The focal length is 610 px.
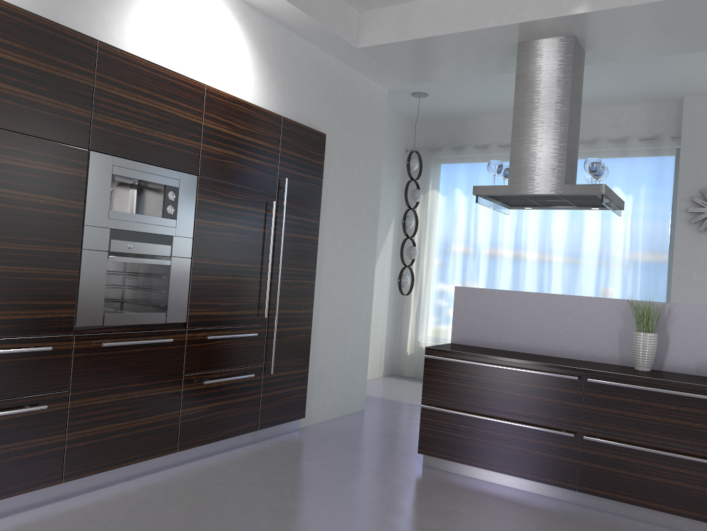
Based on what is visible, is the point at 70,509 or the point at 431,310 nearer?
the point at 70,509

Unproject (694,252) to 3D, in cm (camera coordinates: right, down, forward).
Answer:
(360, -14, 646)

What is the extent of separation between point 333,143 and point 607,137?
3.53 meters

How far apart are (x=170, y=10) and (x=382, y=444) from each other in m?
3.48

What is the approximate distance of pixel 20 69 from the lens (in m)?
2.97

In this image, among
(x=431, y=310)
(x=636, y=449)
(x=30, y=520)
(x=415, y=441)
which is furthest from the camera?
(x=431, y=310)

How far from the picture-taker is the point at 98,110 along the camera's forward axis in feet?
11.0

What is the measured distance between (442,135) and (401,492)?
5.49 metres

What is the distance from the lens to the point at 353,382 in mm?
5895

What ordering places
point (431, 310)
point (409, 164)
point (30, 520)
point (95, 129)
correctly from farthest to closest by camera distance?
point (431, 310) → point (409, 164) → point (95, 129) → point (30, 520)

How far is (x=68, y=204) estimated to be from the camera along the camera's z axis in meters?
3.23

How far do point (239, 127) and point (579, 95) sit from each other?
2599mm

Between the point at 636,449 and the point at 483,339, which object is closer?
the point at 636,449

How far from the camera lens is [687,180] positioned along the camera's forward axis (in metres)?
6.53

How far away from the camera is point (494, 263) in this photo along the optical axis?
7689mm

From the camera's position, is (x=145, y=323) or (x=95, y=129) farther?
(x=145, y=323)

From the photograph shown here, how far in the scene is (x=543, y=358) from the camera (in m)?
4.21

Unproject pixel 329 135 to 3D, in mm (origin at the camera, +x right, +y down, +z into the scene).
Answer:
(-207, -1127, 5331)

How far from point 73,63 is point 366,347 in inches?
149

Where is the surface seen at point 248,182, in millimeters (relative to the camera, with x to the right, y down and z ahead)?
(-752, -593, 4401)

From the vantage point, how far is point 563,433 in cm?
382

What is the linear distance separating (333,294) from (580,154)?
144 inches

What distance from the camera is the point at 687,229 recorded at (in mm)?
6511
